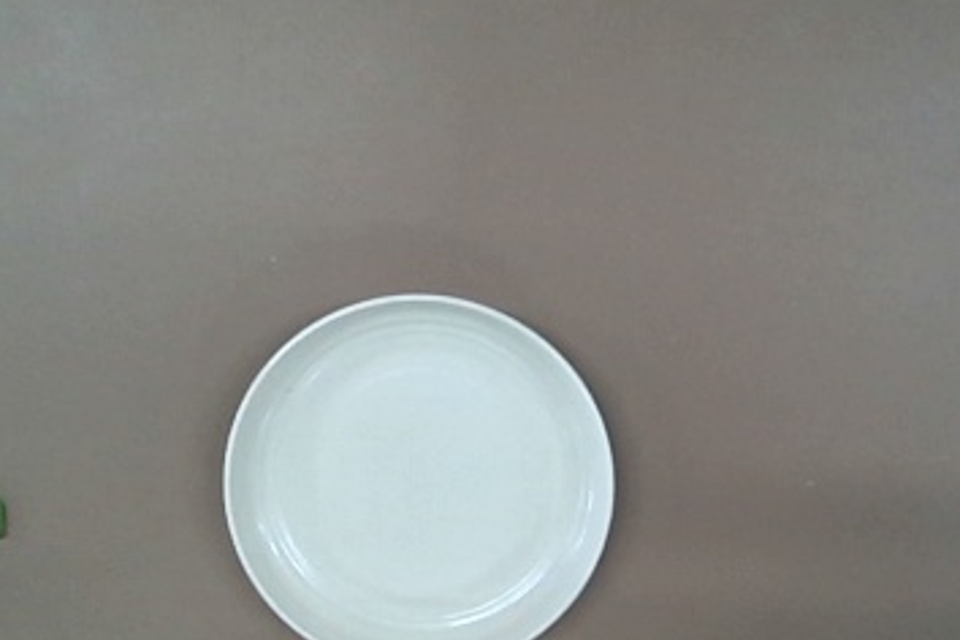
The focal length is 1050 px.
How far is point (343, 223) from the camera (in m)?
0.544
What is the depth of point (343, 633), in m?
0.559
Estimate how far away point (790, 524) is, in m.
0.567
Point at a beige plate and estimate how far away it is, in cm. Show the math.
Location: (418, 484)
Edges: (223, 485), (614, 485)
Size in the image = 614 - 223 = 391 px
True size ~ 20.0 cm
Distance = focal length * true size / size in the image = 1050 * 20.0 / 391 = 53.7 cm
